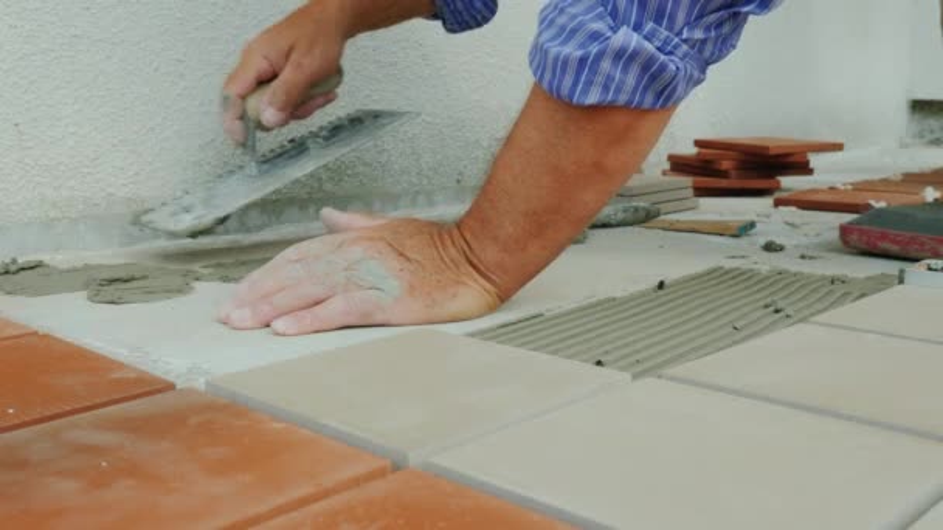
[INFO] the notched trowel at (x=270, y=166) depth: 123.1 cm
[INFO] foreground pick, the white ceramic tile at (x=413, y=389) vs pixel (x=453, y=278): The white ceramic tile at (x=413, y=389)
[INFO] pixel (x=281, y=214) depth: 136.9 cm
